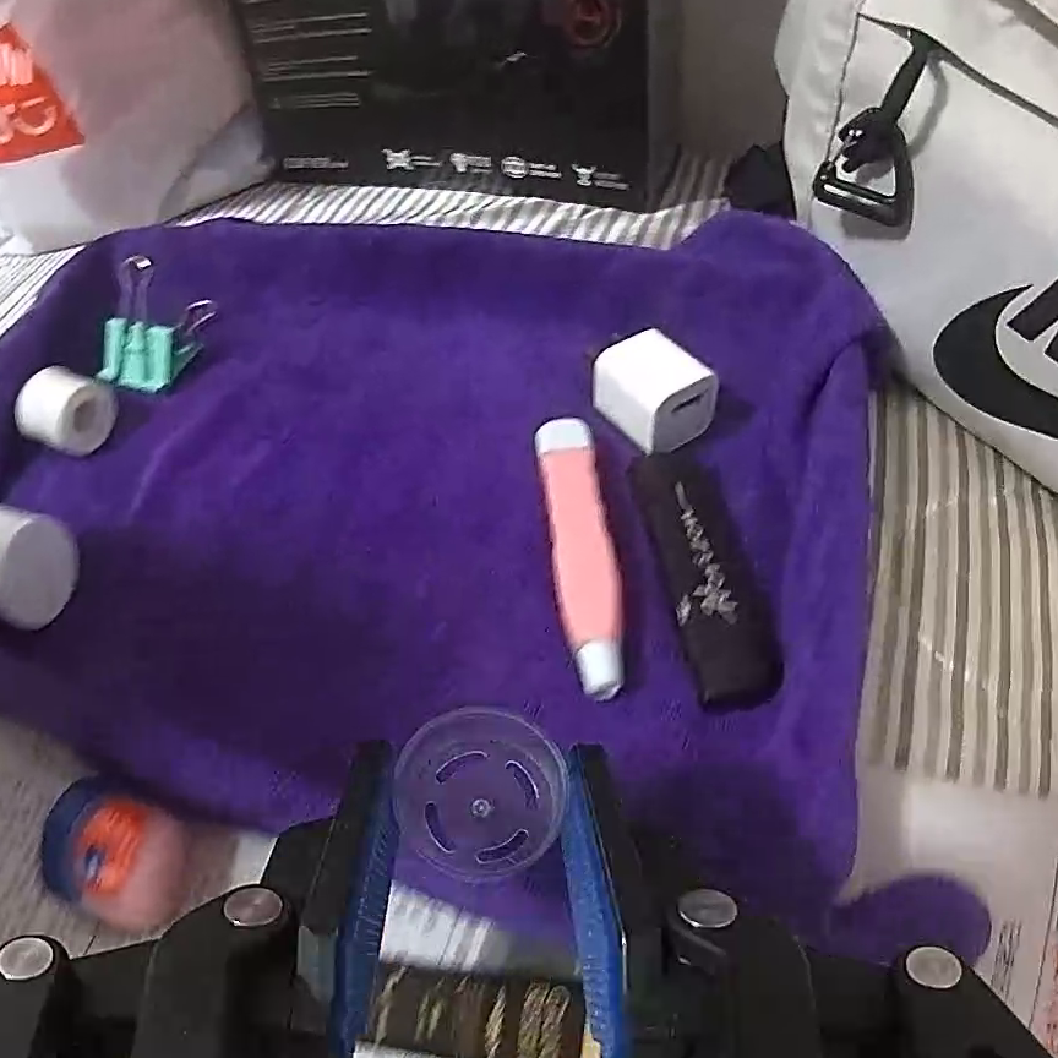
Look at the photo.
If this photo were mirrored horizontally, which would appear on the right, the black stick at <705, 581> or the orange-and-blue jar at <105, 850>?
the orange-and-blue jar
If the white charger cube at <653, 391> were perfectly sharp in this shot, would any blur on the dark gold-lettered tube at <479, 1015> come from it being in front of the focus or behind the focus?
in front of the focus
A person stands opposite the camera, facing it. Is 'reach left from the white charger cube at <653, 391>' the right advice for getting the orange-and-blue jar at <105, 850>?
no
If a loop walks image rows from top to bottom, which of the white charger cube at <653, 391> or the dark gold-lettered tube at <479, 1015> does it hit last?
the dark gold-lettered tube
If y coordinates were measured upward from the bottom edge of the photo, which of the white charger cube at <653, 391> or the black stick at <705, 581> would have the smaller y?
the black stick
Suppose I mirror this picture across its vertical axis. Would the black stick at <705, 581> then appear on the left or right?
left
